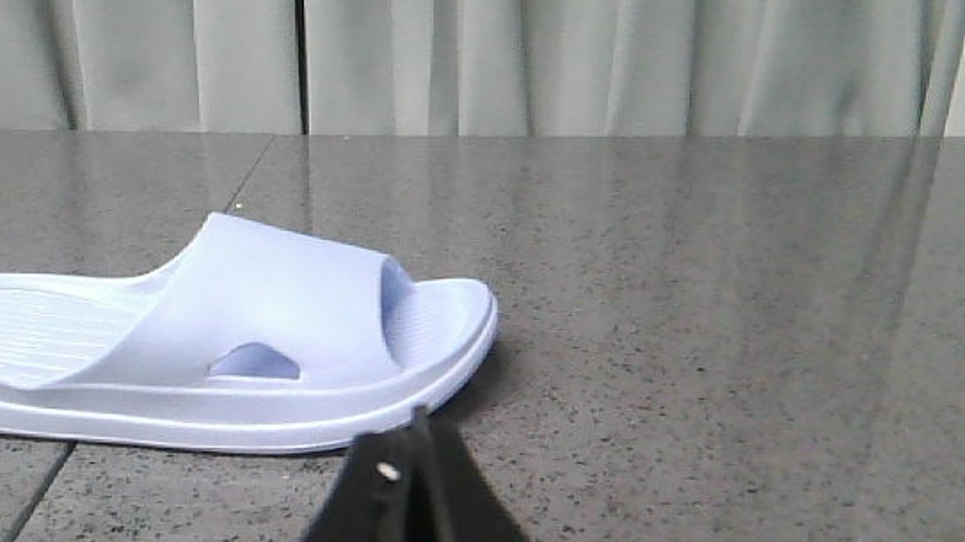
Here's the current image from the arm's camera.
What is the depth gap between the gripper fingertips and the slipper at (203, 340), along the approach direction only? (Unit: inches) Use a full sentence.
Counting only the direction the gripper points, the slipper at (203, 340) is ahead of the jaw tips by 6.8in.
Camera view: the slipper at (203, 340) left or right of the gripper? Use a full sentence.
With the gripper as reference, the slipper at (203, 340) sits to the left.
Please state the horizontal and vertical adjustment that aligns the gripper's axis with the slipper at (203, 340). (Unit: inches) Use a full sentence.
In the gripper frame, pointing the fingers straight at the slipper at (203, 340) calls for a shift of 2.7in left and 2.4in down.
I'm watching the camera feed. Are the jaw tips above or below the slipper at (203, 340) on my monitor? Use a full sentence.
In the image, the jaw tips are below the slipper at (203, 340).
